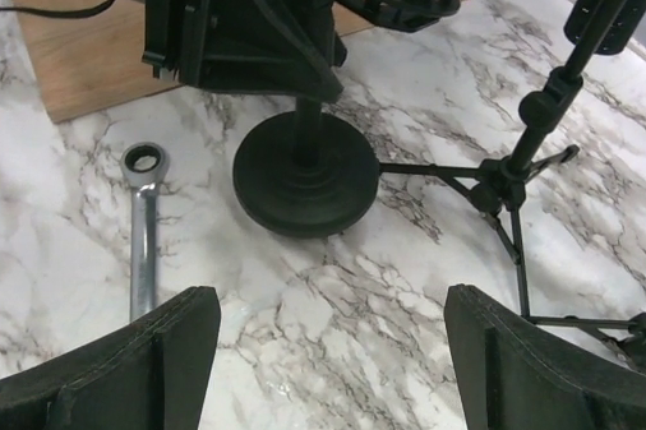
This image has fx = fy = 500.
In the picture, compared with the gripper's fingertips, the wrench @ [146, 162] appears higher.
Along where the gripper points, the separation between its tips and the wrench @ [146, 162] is 23 cm.
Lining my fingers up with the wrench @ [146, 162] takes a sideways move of 16 cm to the left.
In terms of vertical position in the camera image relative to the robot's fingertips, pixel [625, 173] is further up.
